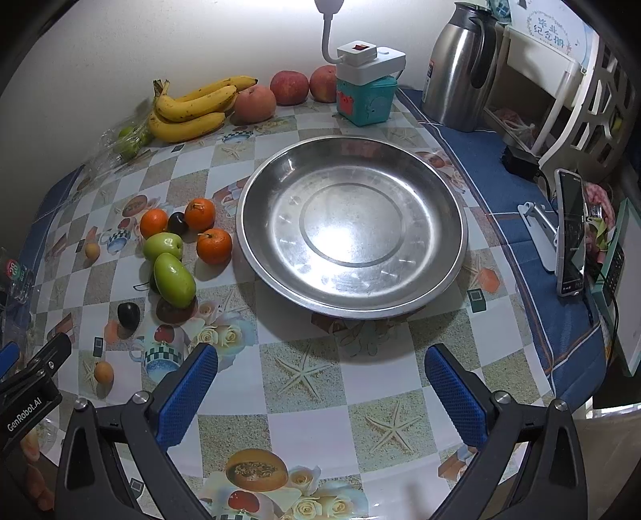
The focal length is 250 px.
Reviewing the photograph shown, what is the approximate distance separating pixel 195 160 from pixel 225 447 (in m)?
0.382

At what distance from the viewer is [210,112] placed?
1.101 feet

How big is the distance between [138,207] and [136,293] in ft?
0.498

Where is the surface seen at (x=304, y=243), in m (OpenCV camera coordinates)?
(-0.016, -0.033, 0.252)

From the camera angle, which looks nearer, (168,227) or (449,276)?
(449,276)

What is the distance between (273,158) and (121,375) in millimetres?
308

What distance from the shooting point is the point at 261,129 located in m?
0.348

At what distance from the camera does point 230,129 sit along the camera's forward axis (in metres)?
0.360

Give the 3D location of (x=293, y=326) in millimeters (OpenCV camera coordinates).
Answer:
(-24, 46, 215)

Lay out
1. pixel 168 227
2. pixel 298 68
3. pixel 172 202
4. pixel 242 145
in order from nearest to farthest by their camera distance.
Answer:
pixel 168 227, pixel 172 202, pixel 242 145, pixel 298 68

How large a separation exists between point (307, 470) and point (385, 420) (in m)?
0.078

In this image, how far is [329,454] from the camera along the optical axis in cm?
16.3

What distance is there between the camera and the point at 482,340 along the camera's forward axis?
0.658ft

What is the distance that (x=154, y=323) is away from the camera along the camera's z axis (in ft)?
0.709

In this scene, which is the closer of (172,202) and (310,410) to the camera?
(310,410)

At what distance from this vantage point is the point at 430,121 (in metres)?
0.372

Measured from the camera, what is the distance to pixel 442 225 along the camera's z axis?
0.807 ft

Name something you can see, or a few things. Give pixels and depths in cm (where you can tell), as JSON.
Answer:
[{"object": "steel jug", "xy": [461, 68]}, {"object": "steel plate", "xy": [352, 228], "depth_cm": 25.9}, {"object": "tablecloth", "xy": [304, 424], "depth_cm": 17.7}]
